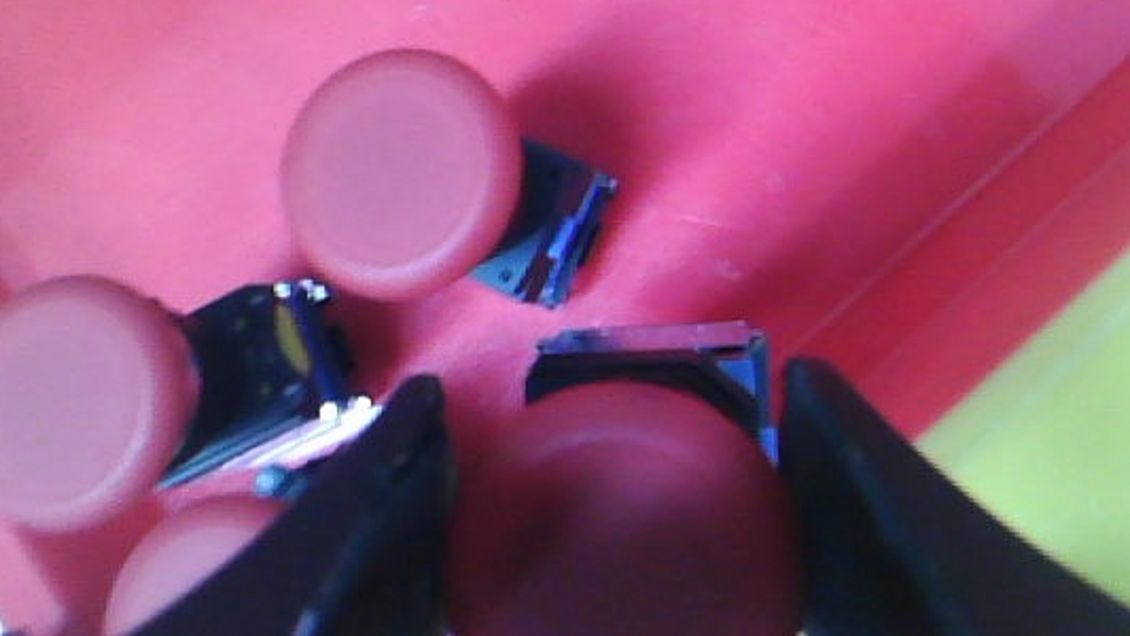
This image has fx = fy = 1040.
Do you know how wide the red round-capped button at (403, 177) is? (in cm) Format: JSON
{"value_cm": 4}
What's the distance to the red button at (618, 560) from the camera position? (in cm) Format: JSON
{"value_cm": 10}
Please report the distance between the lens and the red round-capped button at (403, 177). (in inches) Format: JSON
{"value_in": 6}
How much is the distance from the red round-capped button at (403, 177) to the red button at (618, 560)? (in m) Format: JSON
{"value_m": 0.08}
